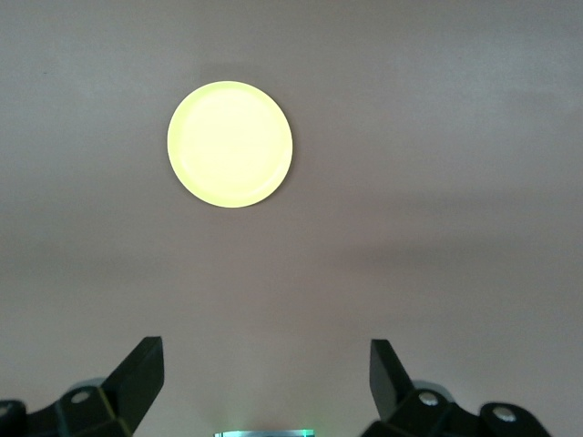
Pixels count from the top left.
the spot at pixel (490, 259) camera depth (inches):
23.8
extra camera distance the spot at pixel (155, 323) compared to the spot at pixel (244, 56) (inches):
4.2
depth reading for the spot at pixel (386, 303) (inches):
24.4
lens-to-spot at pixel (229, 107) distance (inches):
20.5
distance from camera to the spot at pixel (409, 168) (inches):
22.0
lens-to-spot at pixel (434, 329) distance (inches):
25.1
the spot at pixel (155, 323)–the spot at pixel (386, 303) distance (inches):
16.1
